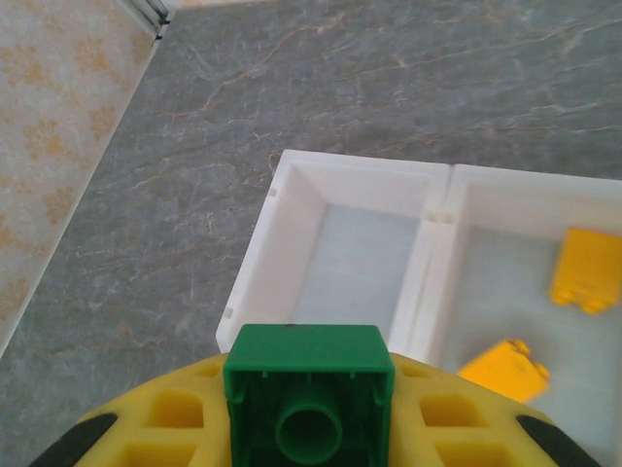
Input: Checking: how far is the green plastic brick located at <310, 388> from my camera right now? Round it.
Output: 3 in
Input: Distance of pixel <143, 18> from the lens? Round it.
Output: 24 in
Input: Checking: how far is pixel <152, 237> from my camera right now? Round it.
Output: 16 in
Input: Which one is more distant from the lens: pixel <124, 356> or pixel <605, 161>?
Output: pixel <124, 356>
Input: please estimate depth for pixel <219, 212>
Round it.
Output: 15 in
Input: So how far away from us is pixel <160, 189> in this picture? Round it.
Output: 17 in
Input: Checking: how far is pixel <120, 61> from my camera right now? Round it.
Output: 23 in
